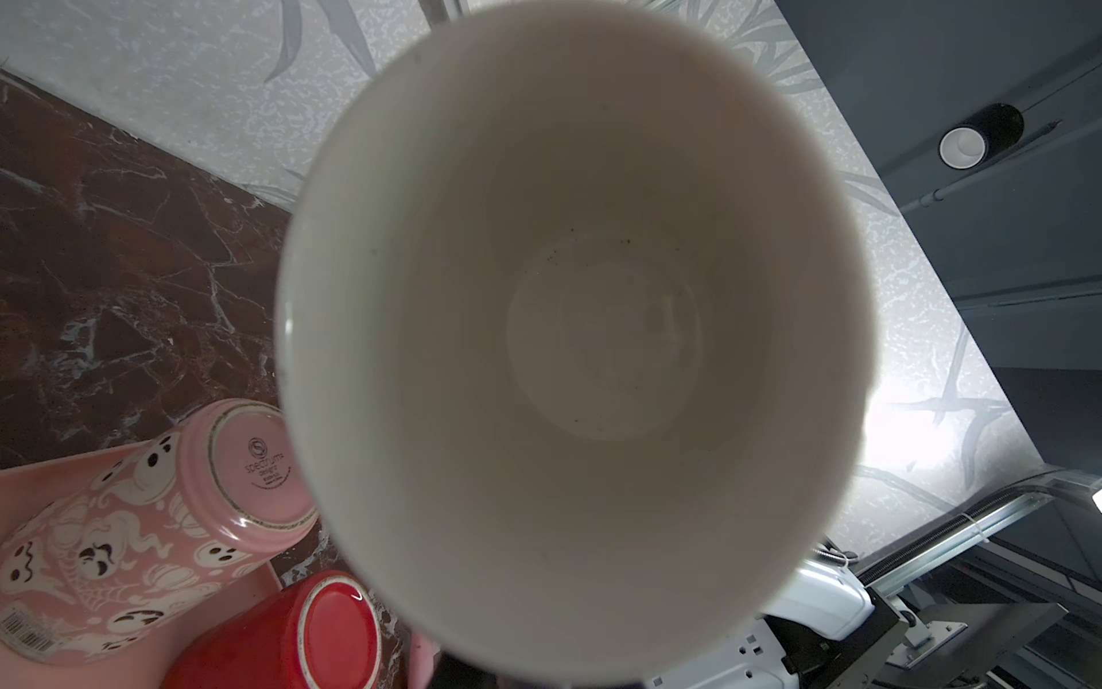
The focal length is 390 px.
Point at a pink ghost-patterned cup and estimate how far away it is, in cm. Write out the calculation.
Position in the image: (204, 503)
Endpoints: (106, 471), (191, 607)
Apparent span = sqrt((191 - 106)**2 + (607 - 471)**2) = 160 px
Real span ~ 7.7 cm
Depth = focal length * real span / apparent span = 390 * 7.7 / 160 = 18.8 cm
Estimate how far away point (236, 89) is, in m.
0.47
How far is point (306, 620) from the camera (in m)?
0.23
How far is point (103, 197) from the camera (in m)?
0.35
